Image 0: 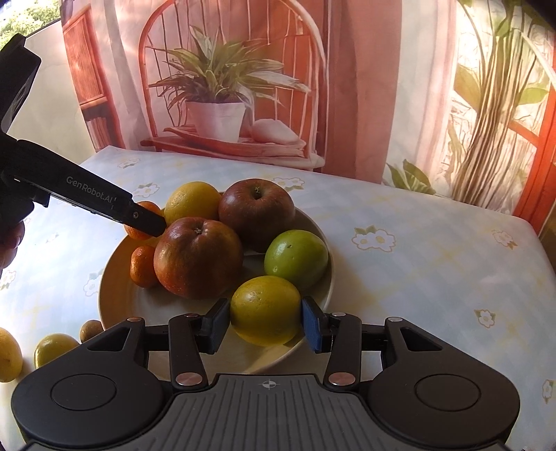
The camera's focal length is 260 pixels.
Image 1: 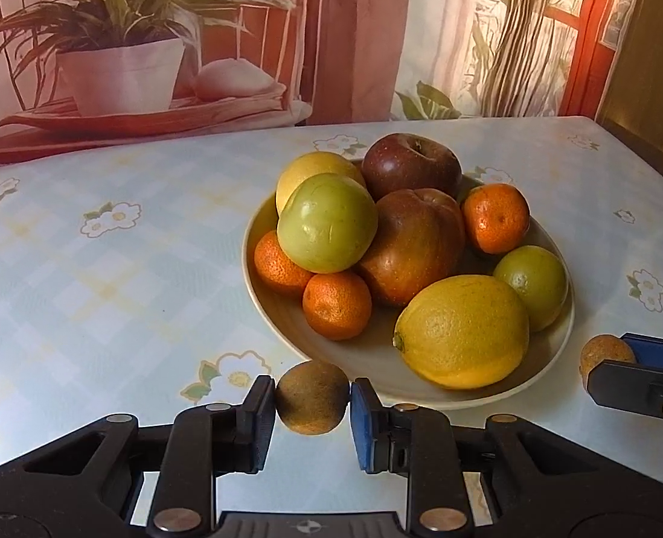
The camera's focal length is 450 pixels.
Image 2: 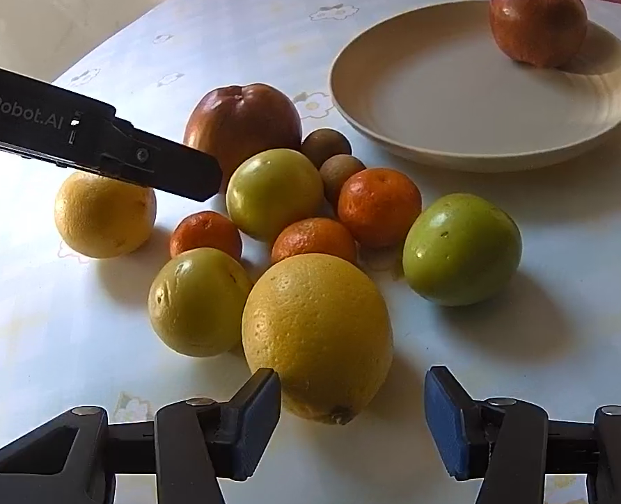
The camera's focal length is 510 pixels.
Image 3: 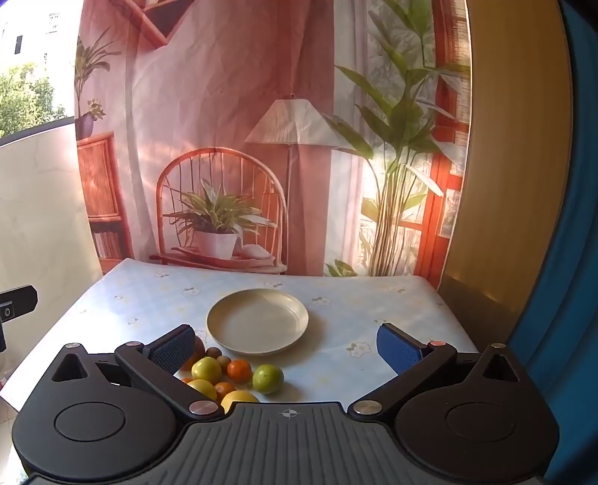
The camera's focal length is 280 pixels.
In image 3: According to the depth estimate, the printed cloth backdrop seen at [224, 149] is 721 millimetres from the camera.
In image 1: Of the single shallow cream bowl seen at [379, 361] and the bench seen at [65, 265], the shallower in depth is the single shallow cream bowl.
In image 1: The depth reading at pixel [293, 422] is 132 millimetres.
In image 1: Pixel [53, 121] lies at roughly 410 millimetres from the camera.
